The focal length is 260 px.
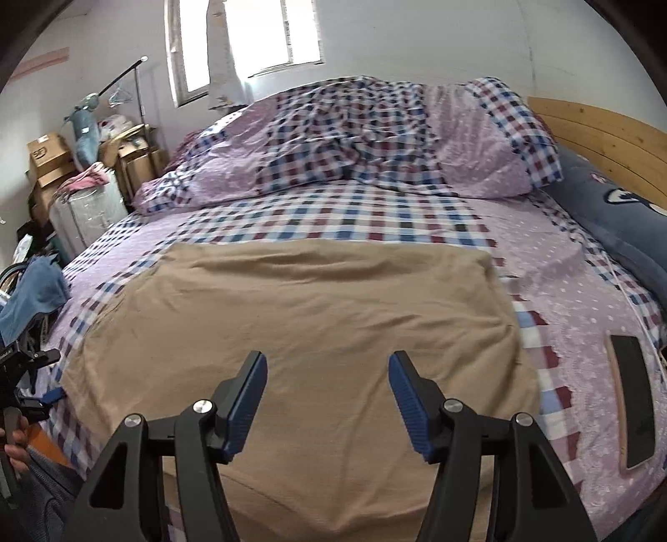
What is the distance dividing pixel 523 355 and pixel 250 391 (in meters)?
0.201

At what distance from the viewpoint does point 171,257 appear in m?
0.393

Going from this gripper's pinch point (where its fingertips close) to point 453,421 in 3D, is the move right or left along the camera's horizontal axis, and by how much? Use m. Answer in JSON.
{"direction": "right", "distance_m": 0.037}

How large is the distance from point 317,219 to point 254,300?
25.0 centimetres

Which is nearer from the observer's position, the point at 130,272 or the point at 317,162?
the point at 130,272

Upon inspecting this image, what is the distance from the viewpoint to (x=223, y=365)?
0.196 metres

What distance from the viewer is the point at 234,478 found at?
130 millimetres

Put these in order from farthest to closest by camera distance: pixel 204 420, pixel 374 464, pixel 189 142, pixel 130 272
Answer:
pixel 189 142, pixel 130 272, pixel 374 464, pixel 204 420

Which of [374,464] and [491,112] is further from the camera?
[491,112]

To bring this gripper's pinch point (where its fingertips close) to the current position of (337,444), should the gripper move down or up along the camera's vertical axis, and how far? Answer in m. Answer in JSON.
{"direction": "down", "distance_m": 0.065}

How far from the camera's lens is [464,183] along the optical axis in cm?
57.3

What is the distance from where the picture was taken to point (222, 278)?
0.306 m

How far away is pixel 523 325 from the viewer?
0.684 feet

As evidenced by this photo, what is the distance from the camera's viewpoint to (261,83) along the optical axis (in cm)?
102.4

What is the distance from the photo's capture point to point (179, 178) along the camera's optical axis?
0.736 m

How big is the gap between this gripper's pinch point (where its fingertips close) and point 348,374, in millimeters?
66

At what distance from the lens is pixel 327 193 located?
0.596 m

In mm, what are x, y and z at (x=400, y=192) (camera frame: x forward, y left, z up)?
(578, -173, 236)

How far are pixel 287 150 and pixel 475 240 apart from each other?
57.5 cm

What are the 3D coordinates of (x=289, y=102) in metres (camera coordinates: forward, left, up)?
(0.772, 0.151, 0.707)

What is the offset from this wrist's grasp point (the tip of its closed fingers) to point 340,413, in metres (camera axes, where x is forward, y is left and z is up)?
(0.036, -0.007, -0.050)

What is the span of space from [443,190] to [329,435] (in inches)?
23.60

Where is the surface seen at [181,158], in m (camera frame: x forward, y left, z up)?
(0.933, 0.686, 0.610)

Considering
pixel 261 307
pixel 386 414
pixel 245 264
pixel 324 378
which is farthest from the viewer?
pixel 245 264

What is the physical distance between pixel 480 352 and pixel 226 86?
146.1 centimetres

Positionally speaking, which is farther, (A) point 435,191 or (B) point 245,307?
(A) point 435,191

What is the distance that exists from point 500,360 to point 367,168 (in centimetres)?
62.6
